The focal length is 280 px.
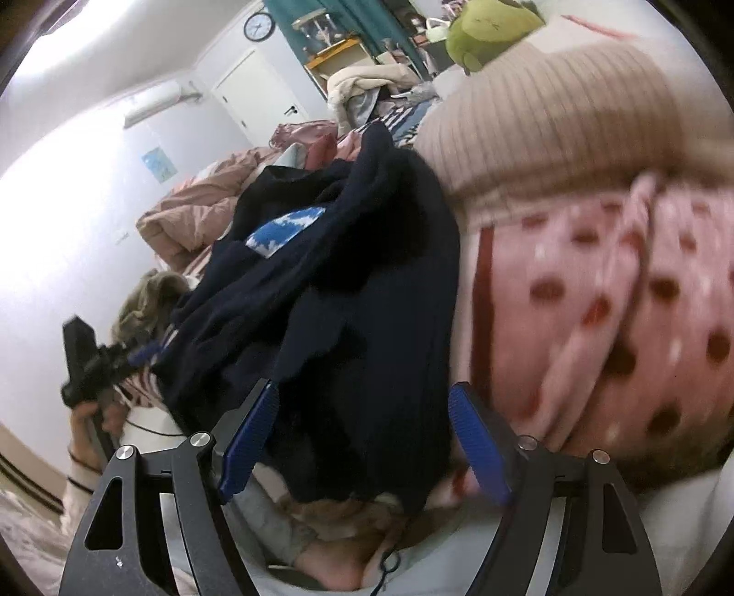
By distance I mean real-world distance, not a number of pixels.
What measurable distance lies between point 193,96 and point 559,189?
4.175 m

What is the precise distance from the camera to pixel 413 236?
181 millimetres

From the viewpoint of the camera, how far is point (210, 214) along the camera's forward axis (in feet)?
2.920

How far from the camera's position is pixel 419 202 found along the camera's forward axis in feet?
0.609

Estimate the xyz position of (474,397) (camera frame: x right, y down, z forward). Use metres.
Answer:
(0.041, 0.031, 0.093)

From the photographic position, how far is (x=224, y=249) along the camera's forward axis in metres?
0.387

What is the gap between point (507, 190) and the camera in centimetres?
16.9

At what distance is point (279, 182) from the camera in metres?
0.435

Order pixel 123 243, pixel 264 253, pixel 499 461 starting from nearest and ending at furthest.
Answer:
pixel 499 461 → pixel 264 253 → pixel 123 243

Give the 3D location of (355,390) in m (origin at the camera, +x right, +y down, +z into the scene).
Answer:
(-0.003, 0.042, 0.146)

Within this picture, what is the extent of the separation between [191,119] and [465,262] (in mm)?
3858

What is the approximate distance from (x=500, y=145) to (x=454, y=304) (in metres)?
0.125

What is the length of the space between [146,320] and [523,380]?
589mm

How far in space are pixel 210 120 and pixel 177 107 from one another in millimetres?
526

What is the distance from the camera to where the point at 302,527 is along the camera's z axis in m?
0.397

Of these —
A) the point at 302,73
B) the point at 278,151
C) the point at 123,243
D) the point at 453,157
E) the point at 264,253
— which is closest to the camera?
the point at 453,157

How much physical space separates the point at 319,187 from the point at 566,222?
0.393 metres

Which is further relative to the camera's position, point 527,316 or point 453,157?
point 453,157

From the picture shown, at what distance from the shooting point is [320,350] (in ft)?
0.509

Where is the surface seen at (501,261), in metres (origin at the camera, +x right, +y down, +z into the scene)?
(0.080, -0.029, 0.147)

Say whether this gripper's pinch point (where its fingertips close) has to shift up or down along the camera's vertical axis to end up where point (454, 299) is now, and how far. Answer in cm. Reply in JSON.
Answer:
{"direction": "up", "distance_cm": 4.3}

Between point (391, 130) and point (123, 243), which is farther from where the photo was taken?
point (123, 243)

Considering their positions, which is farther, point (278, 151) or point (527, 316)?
point (278, 151)

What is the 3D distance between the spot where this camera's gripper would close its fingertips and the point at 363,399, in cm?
1.5

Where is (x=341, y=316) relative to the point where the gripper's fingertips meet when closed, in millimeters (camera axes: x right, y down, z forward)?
(-13, -34, 43)

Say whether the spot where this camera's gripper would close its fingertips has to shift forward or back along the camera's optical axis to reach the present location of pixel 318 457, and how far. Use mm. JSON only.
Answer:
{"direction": "forward", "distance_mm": 25}

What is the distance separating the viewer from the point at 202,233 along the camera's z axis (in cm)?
85.9
